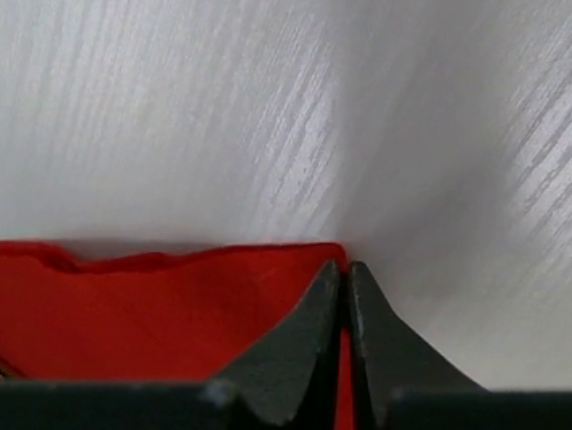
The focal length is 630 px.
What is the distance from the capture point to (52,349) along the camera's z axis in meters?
0.188

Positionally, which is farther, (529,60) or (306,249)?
(306,249)

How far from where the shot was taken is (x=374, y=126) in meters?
0.134

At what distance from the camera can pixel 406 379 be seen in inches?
3.21

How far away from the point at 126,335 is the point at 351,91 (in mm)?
94

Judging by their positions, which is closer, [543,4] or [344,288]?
[543,4]

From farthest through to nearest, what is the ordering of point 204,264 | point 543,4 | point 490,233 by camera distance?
1. point 204,264
2. point 490,233
3. point 543,4

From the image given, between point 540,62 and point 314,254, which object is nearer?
point 540,62

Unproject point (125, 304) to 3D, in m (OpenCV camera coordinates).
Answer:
(-0.042, 0.024, 0.173)

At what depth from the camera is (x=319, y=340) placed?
0.098 m

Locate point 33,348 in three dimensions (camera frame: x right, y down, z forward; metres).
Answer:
(-0.072, 0.038, 0.190)

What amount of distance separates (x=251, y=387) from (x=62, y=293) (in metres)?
0.111

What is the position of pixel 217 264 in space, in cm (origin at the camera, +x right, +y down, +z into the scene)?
(-1.6, 1.2, 15.8)

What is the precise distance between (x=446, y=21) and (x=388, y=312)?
0.187 ft

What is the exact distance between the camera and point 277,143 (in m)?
0.141

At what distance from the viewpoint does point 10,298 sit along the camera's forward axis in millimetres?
182

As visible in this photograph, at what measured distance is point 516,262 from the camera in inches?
5.53

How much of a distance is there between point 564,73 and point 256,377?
84 mm

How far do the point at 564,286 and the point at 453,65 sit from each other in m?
0.058

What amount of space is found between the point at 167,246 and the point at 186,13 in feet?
0.192

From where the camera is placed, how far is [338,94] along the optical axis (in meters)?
0.133

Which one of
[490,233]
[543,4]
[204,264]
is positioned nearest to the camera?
[543,4]

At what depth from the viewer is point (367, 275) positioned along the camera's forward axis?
0.442 ft
